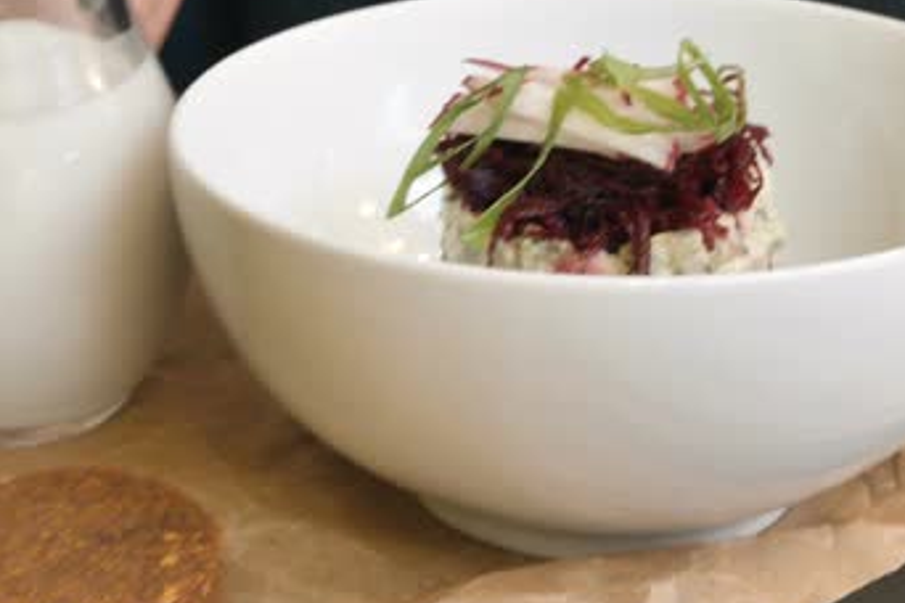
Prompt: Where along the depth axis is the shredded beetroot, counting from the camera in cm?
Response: approx. 58.8 cm

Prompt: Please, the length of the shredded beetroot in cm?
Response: approx. 6.3 cm

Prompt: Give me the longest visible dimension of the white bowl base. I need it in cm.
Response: approx. 7.0 cm

